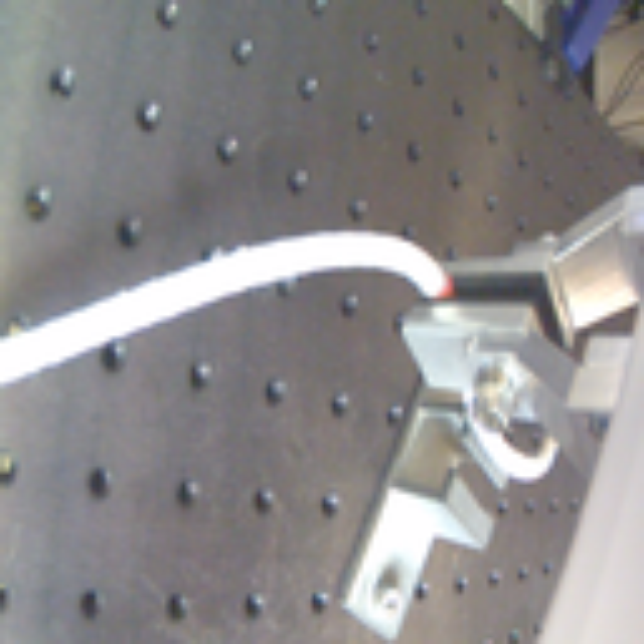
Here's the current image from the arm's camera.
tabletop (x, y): (178, 505)
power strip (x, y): not found
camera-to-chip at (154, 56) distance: not in this picture
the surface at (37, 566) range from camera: 11.4 centimetres
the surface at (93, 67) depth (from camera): 12.5 centimetres
